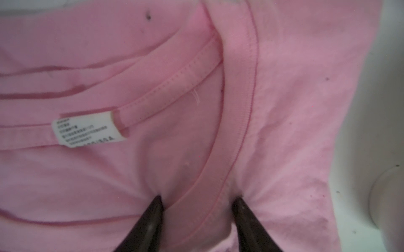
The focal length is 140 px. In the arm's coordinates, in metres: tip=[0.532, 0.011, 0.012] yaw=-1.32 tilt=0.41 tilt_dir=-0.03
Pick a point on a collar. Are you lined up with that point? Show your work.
Collar: at (240, 109)
Spot straight below the gripper: (200, 203)
Error right in the image ≈ 0.021 m
Error up in the image ≈ 0.059 m
Image right, in the arm's axes = (cos(yaw), sin(yaw)) = (cos(-1.32), sin(-1.32)) = (0.248, -0.969)
Image up, in the arm's axes = (-sin(yaw), cos(yaw)) = (0.969, 0.248)
Move = error right * image right + error up * image up = 0.021 * (0.248, -0.969) + 0.059 * (0.969, 0.248) = (0.062, -0.006) m
New position = tip + move = (0.532, 0.011) + (0.062, -0.006) = (0.594, 0.005) m
Length of the move = sqrt(0.062^2 + (-0.006)^2) = 0.062 m
Lined up (within 0.02 m)? 0.062 >= 0.02, so no
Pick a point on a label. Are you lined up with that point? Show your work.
Label: at (87, 131)
Spot straight below the gripper: (200, 203)
Error right in the image ≈ -0.064 m
Error up in the image ≈ 0.047 m
Image right, in the arm's axes = (cos(yaw), sin(yaw)) = (cos(-1.32), sin(-1.32)) = (0.248, -0.969)
Image up, in the arm's axes = (-sin(yaw), cos(yaw)) = (0.969, 0.248)
Move = error right * image right + error up * image up = -0.064 * (0.248, -0.969) + 0.047 * (0.969, 0.248) = (0.030, 0.074) m
New position = tip + move = (0.532, 0.011) + (0.030, 0.074) = (0.562, 0.085) m
Length of the move = sqrt(0.030^2 + 0.074^2) = 0.080 m
Lined up (within 0.02 m)? 0.080 >= 0.02, so no
